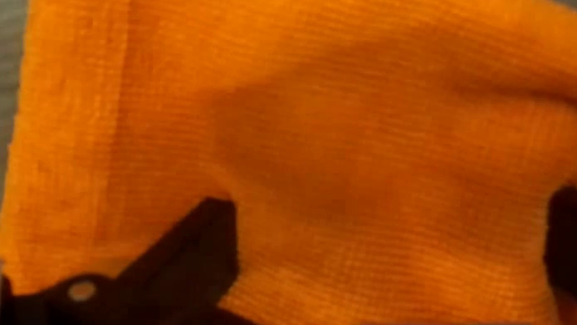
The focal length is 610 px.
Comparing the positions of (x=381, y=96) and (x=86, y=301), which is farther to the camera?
(x=381, y=96)

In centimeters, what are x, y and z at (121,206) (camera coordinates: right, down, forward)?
(-4.2, 1.1, 15.3)

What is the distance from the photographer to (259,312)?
0.09 metres

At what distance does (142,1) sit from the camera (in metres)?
0.14

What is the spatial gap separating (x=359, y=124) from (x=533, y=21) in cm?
4.6

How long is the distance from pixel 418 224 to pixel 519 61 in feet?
0.16

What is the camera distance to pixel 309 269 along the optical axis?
0.532 feet

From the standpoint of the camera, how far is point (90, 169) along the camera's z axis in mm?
148

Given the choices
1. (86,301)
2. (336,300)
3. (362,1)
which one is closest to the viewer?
(86,301)

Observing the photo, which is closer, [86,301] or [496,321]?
[86,301]

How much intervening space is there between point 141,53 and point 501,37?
0.272ft

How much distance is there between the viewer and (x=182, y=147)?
153 mm

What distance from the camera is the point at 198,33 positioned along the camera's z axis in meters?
0.14

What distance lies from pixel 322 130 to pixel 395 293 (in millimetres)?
48

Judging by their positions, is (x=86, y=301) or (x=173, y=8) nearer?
(x=86, y=301)

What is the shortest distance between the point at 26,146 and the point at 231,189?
0.05 meters

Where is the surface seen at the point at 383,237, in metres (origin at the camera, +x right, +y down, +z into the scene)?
(0.025, 0.019, 0.162)

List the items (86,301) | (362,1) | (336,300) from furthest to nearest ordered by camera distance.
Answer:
(336,300)
(362,1)
(86,301)

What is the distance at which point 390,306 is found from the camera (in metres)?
0.16

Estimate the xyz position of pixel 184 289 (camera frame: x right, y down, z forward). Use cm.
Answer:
(-1.9, 2.3, 11.3)

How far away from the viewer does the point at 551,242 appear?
0.517ft

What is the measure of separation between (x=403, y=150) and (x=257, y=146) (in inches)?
1.45

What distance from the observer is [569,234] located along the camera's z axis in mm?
149
